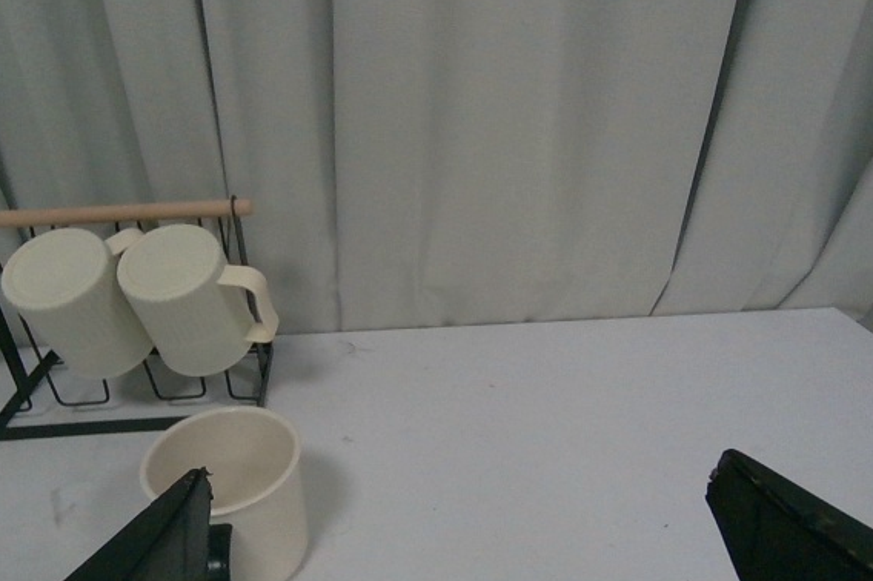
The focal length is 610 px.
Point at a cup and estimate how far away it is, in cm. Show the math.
Location: (248, 446)
Endpoints: (183, 421), (304, 552)
Apparent size = √((304 - 183)² + (552 - 421)²) = 178 px
Real size ≈ 11.4 cm
Depth = focal length × real size / apparent size = 610 × 11.4 / 178 = 39.1 cm
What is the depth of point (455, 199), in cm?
56.1
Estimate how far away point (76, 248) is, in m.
0.435
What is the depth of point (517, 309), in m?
0.649
